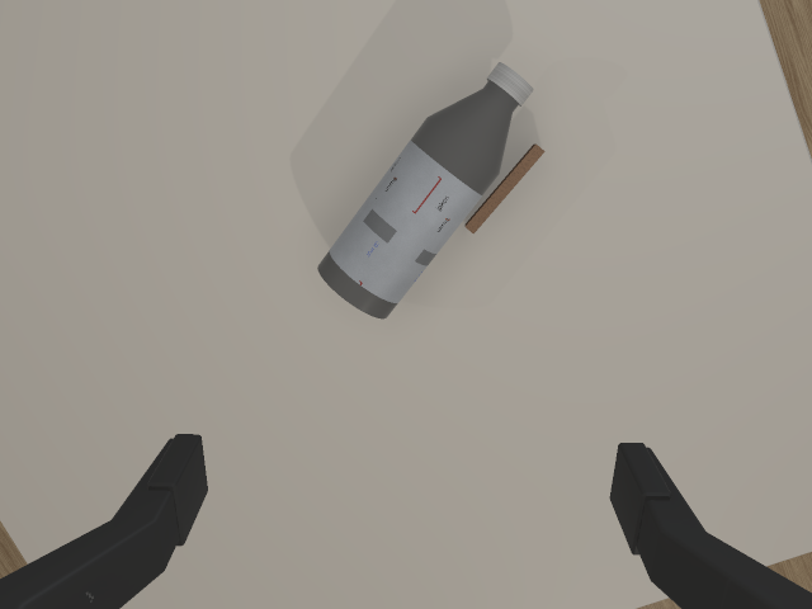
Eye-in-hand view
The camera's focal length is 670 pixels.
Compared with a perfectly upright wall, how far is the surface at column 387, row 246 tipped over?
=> 89 degrees.
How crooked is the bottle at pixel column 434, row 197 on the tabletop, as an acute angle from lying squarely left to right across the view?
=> 53 degrees.
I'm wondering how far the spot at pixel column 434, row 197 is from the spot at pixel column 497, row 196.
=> 6.3 cm.
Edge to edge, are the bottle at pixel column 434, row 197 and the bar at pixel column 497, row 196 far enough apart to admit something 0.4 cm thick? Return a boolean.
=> True
